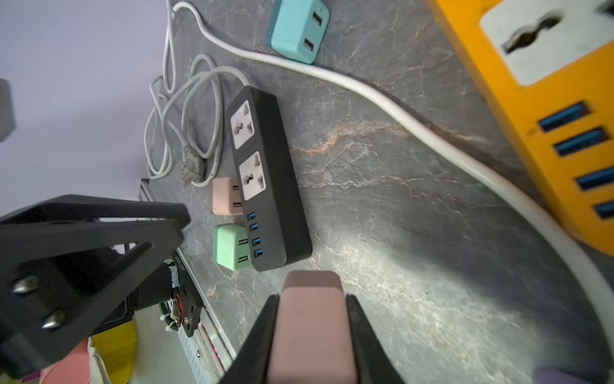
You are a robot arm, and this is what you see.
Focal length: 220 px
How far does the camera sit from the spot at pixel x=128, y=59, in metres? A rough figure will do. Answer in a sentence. The camera is separated from the spot at pixel x=128, y=59 by 0.48 m.
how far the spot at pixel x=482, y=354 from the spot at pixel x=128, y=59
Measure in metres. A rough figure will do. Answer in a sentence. The distance separating the spot at pixel x=482, y=354 and the spot at pixel x=128, y=59 is roughly 0.71 m.
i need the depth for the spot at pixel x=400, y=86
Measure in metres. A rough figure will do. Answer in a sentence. The range from the camera to the spot at pixel x=400, y=86 is 0.14 m.
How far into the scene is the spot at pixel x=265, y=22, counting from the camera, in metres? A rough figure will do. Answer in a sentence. Seen from the camera, the spot at pixel x=265, y=22 lies at a depth of 0.24 m.
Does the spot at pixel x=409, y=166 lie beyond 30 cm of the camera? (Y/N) N
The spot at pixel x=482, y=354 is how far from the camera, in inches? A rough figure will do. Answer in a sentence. The range from the camera to the spot at pixel x=482, y=354 is 4 in.
